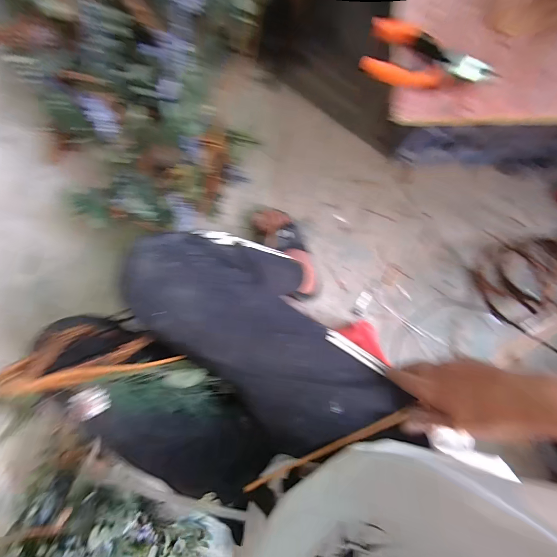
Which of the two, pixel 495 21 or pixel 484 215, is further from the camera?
pixel 484 215

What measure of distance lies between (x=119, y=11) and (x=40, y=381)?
0.683m

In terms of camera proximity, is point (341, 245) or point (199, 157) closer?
point (199, 157)

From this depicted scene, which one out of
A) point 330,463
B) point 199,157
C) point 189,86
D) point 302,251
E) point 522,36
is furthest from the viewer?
point 302,251

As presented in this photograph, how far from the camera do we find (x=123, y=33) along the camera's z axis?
57.5 cm

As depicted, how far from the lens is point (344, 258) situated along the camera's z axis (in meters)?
0.815

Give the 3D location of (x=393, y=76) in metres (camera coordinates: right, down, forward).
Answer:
(0.139, -0.244, 0.344)

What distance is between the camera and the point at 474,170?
0.782m

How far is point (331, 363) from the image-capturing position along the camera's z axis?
0.356m

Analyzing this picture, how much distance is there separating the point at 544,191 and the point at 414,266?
0.392 meters

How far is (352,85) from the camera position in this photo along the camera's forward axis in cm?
78.5

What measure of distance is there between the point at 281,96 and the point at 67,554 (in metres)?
1.357

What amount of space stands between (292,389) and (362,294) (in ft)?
1.752

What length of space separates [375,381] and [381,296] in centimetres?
48.5

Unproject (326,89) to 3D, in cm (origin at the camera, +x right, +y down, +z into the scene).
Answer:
(13.6, -53.4, 80.4)

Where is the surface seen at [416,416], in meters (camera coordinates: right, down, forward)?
(0.171, 0.171, 0.352)

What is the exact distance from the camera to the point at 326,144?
2.815 ft

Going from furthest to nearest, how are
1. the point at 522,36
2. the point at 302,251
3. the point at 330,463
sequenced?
the point at 302,251 > the point at 522,36 > the point at 330,463

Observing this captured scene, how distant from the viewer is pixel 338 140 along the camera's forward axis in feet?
2.781

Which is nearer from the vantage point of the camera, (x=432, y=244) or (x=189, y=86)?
(x=189, y=86)

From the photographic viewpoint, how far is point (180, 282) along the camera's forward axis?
1.050ft

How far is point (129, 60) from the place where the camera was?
0.625m

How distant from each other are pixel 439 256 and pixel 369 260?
188mm
